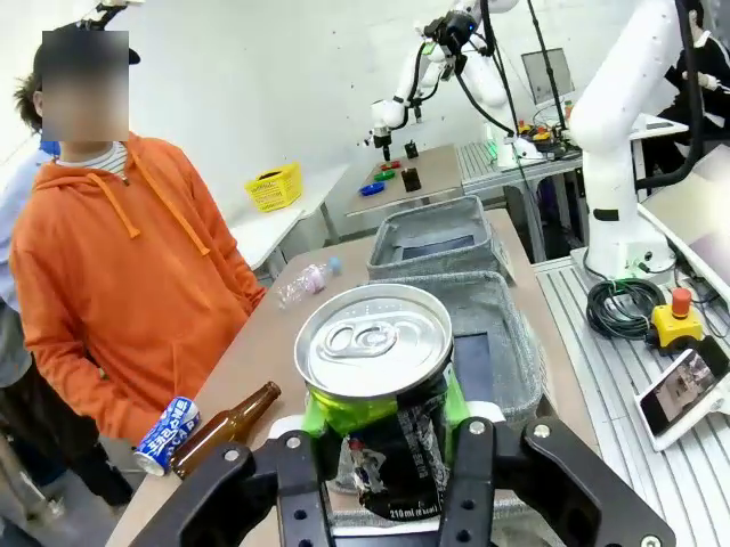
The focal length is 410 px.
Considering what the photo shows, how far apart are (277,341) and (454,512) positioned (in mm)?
622

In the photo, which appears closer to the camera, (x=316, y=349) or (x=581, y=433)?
(x=316, y=349)

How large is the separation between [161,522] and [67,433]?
155.8cm

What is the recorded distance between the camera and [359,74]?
2.489m

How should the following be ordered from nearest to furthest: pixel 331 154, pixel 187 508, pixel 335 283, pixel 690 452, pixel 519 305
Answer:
pixel 187 508 → pixel 690 452 → pixel 519 305 → pixel 335 283 → pixel 331 154

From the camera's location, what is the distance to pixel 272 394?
52.0cm

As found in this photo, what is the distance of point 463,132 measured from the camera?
2.448m

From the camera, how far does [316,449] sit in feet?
0.346

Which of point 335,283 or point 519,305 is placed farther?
point 335,283

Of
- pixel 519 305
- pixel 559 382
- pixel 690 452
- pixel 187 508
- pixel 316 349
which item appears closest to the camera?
pixel 187 508

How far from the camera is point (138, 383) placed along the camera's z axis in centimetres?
64.0

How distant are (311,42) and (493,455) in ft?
9.271

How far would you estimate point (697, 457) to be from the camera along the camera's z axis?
282mm

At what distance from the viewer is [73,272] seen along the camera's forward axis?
541 millimetres

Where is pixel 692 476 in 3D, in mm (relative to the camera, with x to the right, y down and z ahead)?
(310, 187, 270)

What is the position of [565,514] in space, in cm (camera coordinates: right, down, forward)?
(4.6, 5.4, 7.7)

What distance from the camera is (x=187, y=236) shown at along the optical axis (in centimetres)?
73.5

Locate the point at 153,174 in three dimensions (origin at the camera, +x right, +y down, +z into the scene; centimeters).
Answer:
(-39.4, -19.5, 68.3)

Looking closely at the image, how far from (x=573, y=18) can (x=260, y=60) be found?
2138 millimetres

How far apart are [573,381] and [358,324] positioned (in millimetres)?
390

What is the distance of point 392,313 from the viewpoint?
0.130m

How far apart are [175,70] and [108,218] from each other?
1.910 metres

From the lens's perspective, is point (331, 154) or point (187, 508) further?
point (331, 154)
